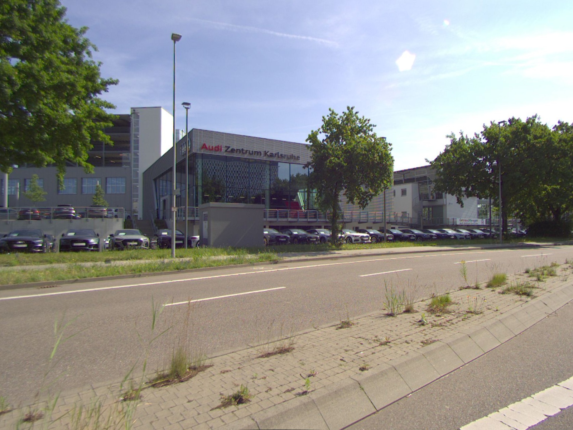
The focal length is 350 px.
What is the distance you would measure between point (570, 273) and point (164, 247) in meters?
16.7

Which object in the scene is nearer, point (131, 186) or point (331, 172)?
point (331, 172)

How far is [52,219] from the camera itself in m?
30.6

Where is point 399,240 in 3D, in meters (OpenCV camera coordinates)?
(8.37, 1.81, 26.21)

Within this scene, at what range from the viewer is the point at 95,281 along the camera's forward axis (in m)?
9.85

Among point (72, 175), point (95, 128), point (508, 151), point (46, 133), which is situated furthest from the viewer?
point (72, 175)

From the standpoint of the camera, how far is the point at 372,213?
164 ft

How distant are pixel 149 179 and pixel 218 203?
138 ft

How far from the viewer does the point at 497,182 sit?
34.7 m

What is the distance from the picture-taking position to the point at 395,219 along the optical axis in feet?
170

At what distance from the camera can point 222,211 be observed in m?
21.9

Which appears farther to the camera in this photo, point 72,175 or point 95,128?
point 72,175

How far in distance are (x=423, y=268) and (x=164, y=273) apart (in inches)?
335

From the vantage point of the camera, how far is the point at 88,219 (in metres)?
32.0

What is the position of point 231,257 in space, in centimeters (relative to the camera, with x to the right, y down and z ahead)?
(-237, 174, 1502)

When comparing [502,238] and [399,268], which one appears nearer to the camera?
[399,268]

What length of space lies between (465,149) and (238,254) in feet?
82.4

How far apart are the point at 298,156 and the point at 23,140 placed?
104 feet

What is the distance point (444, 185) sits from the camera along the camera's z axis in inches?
1334

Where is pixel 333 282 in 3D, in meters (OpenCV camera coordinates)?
(1.18, 1.60, 8.76)

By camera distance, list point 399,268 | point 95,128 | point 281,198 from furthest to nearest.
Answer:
point 281,198, point 95,128, point 399,268

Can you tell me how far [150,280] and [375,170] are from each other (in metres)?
17.5

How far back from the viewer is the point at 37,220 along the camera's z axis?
30014mm
